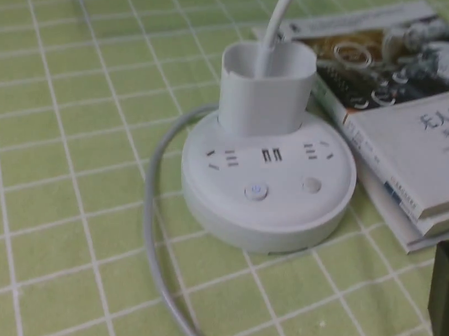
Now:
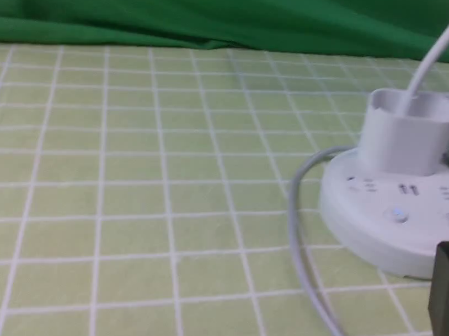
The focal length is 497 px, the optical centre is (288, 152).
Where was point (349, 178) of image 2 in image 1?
[209, 153]
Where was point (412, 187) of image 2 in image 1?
[275, 150]
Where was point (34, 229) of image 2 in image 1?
out of view
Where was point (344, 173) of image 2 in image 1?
[203, 148]
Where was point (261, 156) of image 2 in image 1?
[115, 131]
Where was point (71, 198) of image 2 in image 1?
out of view
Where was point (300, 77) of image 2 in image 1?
[158, 14]
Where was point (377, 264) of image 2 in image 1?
[242, 245]
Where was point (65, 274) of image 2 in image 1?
out of view
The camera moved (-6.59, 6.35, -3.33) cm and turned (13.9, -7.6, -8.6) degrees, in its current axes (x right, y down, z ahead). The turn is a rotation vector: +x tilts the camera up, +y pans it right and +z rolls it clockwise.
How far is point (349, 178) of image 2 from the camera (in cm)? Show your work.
Same point in image 1: (209, 153)
Lens distortion: small
Corrected for the turn = (209, 153) rotated by (-13.9, 7.6, 8.6) degrees = (266, 268)
Disparity in y = 268 − 178 = 90 px
Pixels from centre = 268 − 152 = 116 px
Depth = (focal length × move down − pixels from centre × move ahead) ÷ disparity = (497 × 6.35 − 116 × (-3.33)) ÷ 90 = (3155.95 − (-386.28)) ÷ 90 = 3542.23 ÷ 90 = 39.4 cm
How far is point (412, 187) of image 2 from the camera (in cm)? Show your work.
Same point in image 1: (275, 150)
Lens distortion: small
Corrected for the turn = (275, 150) rotated by (-13.9, 7.6, 8.6) degrees = (333, 276)
Disparity in y = 276 − 187 = 89 px
Pixels from centre = 276 − 152 = 124 px
Depth = (focal length × move down − pixels from centre × move ahead) ÷ disparity = (497 × 6.35 − 124 × (-3.33)) ÷ 89 = (3155.95 − (-412.92)) ÷ 89 = 3568.87 ÷ 89 = 40.1 cm
